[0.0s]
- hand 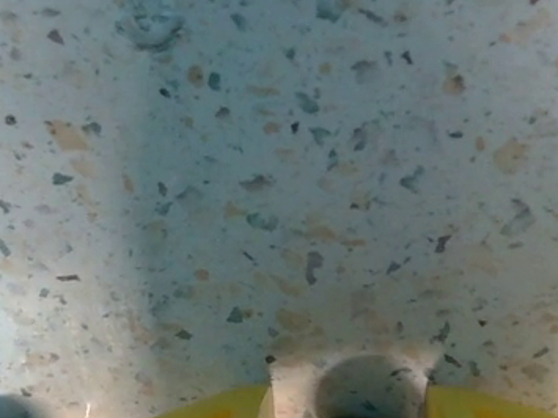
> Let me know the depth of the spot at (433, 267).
3.2 inches
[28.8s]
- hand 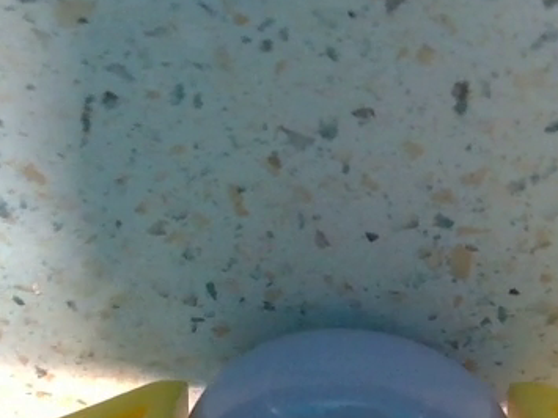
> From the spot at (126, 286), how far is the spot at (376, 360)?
1.5 inches
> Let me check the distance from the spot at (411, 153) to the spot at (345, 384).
1.2 inches
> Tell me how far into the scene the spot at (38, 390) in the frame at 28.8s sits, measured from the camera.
4.3 inches
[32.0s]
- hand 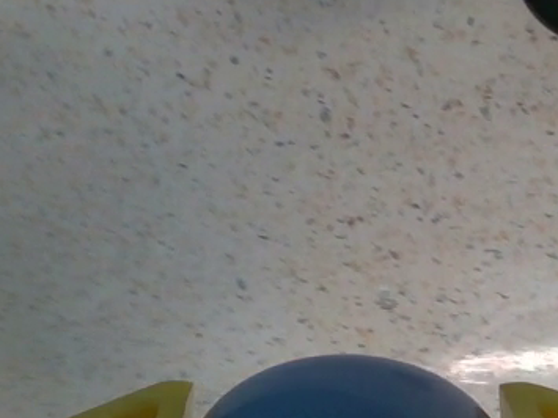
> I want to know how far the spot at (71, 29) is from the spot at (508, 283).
7.7 inches
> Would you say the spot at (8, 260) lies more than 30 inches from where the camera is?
No
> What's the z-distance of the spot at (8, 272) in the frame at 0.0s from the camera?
3.6 inches
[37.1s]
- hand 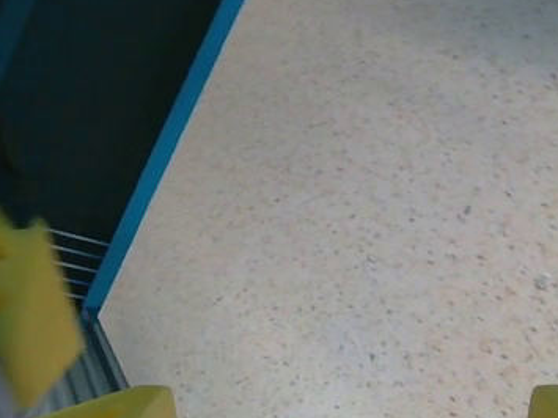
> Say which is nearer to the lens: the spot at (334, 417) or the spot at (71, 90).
The spot at (334, 417)
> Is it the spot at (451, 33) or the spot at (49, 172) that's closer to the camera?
The spot at (451, 33)
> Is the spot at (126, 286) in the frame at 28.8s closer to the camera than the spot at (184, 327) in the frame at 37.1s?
Yes
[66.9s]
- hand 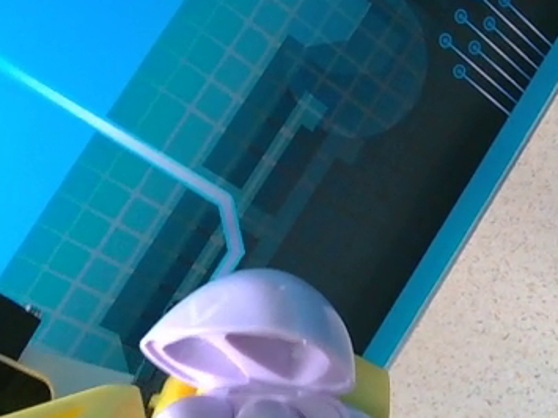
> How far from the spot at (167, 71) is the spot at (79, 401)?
23.5 inches
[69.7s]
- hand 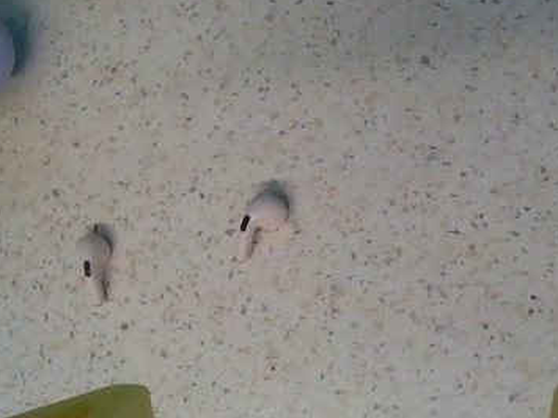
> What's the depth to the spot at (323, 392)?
10.1 inches
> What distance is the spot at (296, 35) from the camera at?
10.3 inches
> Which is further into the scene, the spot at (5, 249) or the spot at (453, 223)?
The spot at (5, 249)
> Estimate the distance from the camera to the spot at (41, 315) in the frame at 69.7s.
12.4 inches
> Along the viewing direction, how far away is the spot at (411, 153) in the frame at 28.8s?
3.1 inches
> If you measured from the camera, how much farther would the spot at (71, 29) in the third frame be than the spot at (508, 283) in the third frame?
2.2 inches
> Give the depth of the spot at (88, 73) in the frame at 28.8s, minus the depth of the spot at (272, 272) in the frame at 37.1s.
-15.5 inches
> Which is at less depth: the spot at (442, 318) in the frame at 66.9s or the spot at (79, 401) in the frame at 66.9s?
The spot at (79, 401) in the frame at 66.9s
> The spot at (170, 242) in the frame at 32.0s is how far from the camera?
10.6 inches
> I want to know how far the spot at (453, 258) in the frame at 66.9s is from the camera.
28.3 inches
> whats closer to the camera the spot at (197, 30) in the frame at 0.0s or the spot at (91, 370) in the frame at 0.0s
The spot at (197, 30) in the frame at 0.0s
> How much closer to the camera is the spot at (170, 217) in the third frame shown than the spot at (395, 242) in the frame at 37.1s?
4.5 inches
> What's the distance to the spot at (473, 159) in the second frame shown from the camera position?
3.0 inches
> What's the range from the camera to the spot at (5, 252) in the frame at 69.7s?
12.8 inches
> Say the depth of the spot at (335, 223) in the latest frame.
10.0 inches
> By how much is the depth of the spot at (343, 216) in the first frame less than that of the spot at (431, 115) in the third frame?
4.3 inches
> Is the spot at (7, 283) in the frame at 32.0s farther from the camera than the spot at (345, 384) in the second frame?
Yes
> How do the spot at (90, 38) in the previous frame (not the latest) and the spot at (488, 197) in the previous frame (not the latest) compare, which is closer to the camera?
The spot at (90, 38) in the previous frame (not the latest)
